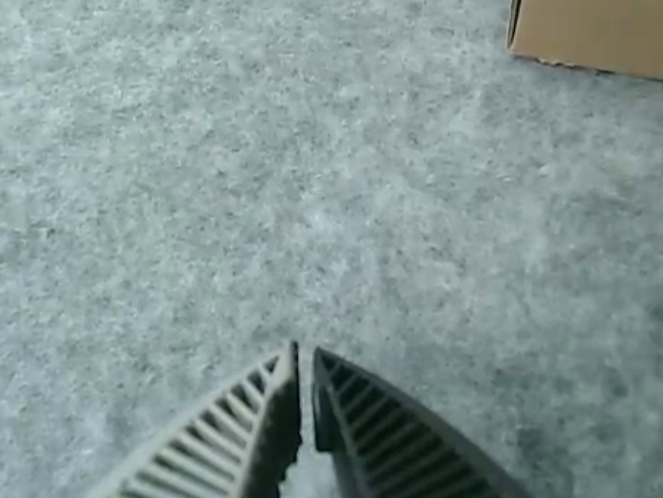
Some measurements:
depth of the point at (155, 386) - 7.2 in
the point at (473, 22) vs the point at (519, 405) farther - the point at (473, 22)
dist the point at (471, 158) to the point at (155, 386) - 4.4 in
distance from camera to the point at (253, 117) - 8.4 in
camera range to the point at (251, 266) - 7.6 in
estimated 3D distance, the point at (251, 266) to the point at (473, 22) - 4.3 in
distance from camera to the point at (471, 158) - 7.8 in
depth of the point at (439, 207) - 7.6 in
